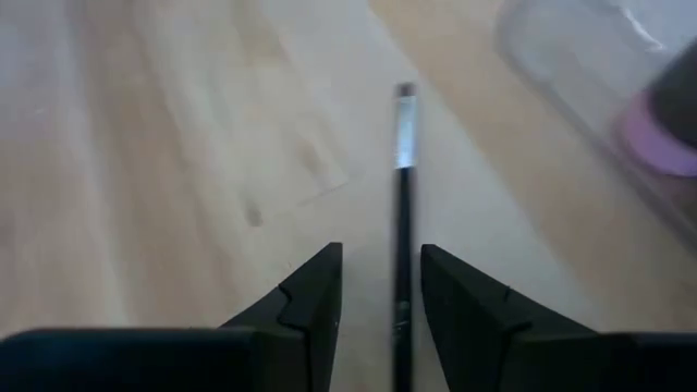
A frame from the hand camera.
The distance from the camera to the brush handle at column 403, row 207 comes out to 0.118 m.
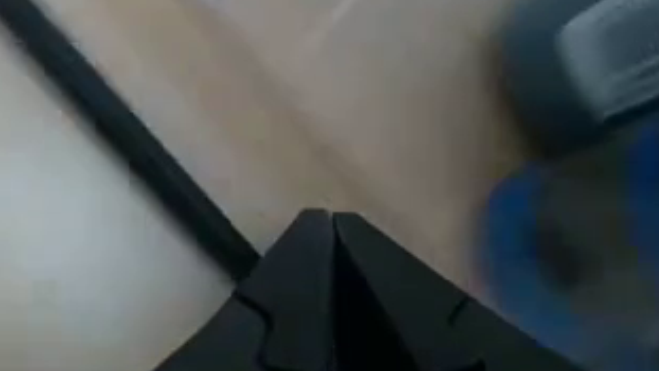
The distance from the camera to the spot at pixel column 499, row 338 comes out to 0.069 m.
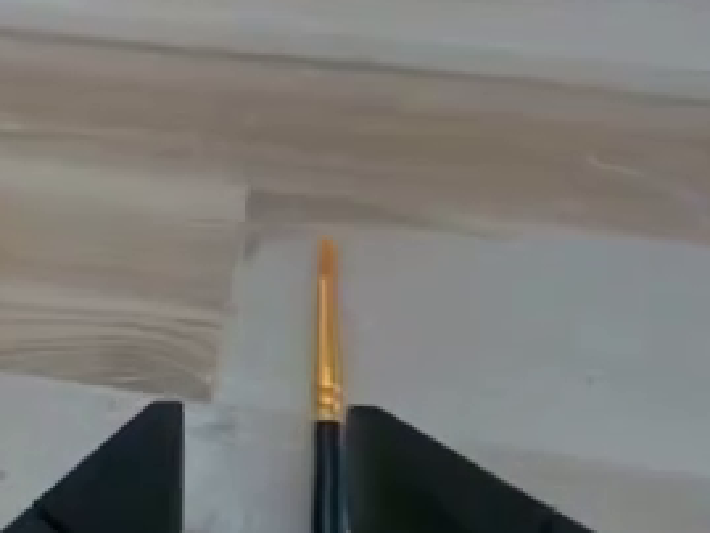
The distance from the camera to the spot at pixel column 125, row 25 comes out to 0.175 m.
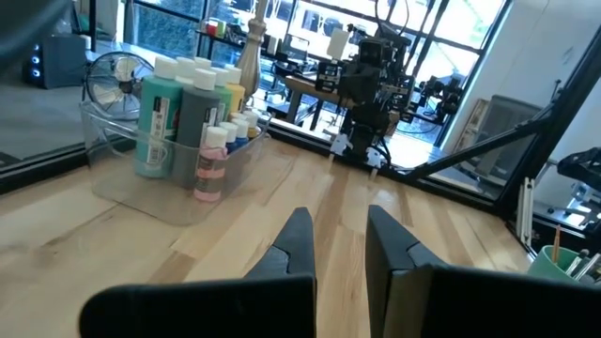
The distance from the camera to the spot at pixel column 565, row 257 comes out to 0.281 m.
